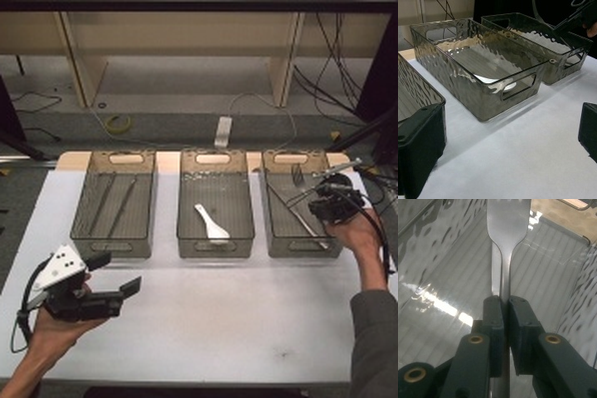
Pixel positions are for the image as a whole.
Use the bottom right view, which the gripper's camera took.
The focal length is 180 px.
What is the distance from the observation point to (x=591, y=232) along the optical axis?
240mm

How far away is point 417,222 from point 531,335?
121mm

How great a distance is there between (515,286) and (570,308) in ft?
0.208

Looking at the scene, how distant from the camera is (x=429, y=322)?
0.576 feet

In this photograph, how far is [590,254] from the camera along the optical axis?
0.229 m

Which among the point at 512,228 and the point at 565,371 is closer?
the point at 565,371

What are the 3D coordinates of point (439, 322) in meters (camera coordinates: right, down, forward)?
(-0.059, 0.024, 0.177)

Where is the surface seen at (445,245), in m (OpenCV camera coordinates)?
(-0.057, -0.058, 0.195)

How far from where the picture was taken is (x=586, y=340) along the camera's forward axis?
0.445 ft

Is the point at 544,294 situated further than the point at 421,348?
Yes

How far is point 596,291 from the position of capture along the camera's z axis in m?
0.163

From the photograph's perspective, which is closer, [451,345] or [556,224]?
[451,345]

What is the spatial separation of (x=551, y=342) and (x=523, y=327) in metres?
0.011

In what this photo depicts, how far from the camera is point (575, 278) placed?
0.744 ft

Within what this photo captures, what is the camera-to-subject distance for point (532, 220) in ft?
0.806

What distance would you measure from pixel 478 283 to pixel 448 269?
0.036m

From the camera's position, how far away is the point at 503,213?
0.091 metres

